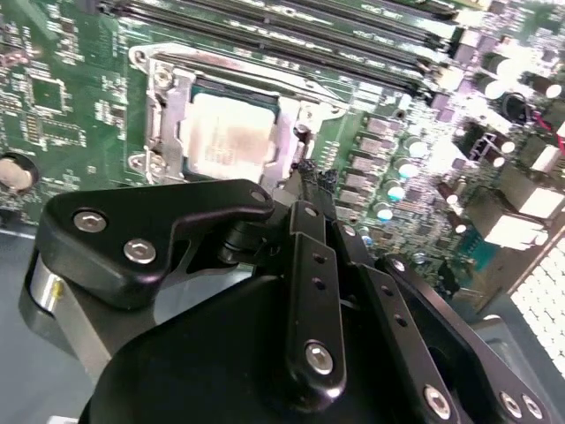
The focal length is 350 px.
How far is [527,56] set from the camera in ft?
0.508

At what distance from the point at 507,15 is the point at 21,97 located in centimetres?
22.8

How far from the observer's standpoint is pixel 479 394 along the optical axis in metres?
0.079

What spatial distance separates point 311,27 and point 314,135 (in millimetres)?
48

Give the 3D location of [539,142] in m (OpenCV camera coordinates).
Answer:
(0.125, -0.033, 0.167)

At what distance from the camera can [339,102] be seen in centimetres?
16.8

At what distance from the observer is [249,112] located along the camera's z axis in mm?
165

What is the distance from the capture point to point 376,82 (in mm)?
162

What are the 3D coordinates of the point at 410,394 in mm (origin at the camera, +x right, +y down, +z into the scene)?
(24, 33, 63)

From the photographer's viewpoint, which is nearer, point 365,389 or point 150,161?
point 365,389

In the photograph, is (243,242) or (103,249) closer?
(103,249)

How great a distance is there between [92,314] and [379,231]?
0.563 feet

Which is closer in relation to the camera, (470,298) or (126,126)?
(126,126)

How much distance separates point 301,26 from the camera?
14.9cm

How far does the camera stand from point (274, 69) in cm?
16.0

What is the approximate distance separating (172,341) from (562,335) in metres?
0.174

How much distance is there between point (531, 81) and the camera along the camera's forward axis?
161 millimetres
